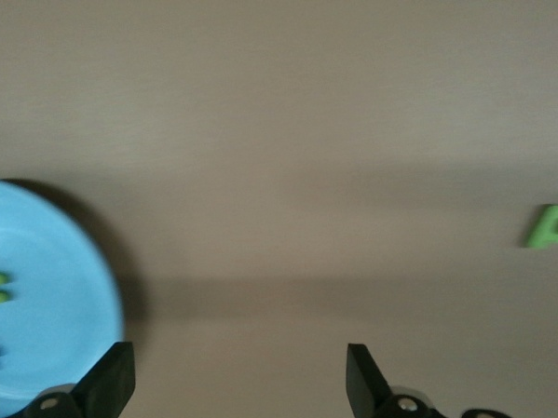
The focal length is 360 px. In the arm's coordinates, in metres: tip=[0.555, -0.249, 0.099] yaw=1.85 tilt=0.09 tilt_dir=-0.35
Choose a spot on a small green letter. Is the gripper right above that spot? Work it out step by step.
Small green letter: at (544, 235)
Where the gripper would land: (256, 288)
Offset right in the image: about 0.196 m
Offset up in the image: about 0.041 m
Image right, in the arm's axes = (cos(yaw), sin(yaw)) = (cos(1.85), sin(1.85)) = (-0.276, 0.961)
Image up, in the arm's axes = (-sin(yaw), cos(yaw)) = (-0.961, -0.276)
Move = offset right * image right + offset up * image up = 0.196 * (-0.276, 0.961) + 0.041 * (-0.961, -0.276) = (-0.093, 0.177) m
New position = tip + move = (0.555, -0.249) + (-0.093, 0.177) = (0.462, -0.072) m
Distance to move = sqrt((-0.093)^2 + 0.177^2) = 0.200 m
Lined up (within 0.02 m)? 0.200 >= 0.02, so no
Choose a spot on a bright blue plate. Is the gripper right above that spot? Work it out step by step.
Bright blue plate: at (34, 342)
Where the gripper would land: (256, 288)
Offset right in the image: about -0.177 m
Offset up in the image: about -0.045 m
Image right, in the arm's axes = (cos(yaw), sin(yaw)) = (cos(1.85), sin(1.85)) = (-0.276, 0.961)
Image up, in the arm's axes = (-sin(yaw), cos(yaw)) = (-0.961, -0.276)
Move = offset right * image right + offset up * image up = -0.177 * (-0.276, 0.961) + (-0.045) * (-0.961, -0.276) = (0.092, -0.158) m
New position = tip + move = (0.555, -0.249) + (0.092, -0.158) = (0.647, -0.407) m
Distance to move = sqrt(0.092^2 + (-0.158)^2) = 0.183 m
Lined up (within 0.02 m)? 0.183 >= 0.02, so no
